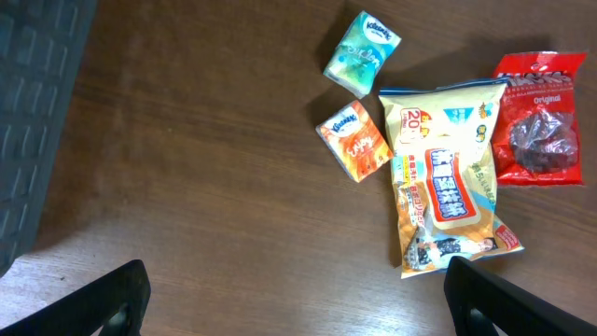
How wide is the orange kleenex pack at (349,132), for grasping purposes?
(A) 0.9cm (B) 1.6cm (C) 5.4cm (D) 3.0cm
C

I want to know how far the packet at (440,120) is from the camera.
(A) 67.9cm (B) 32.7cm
B

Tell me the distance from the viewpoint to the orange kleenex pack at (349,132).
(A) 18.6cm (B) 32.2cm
B

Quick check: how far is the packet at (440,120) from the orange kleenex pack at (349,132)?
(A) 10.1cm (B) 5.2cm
A

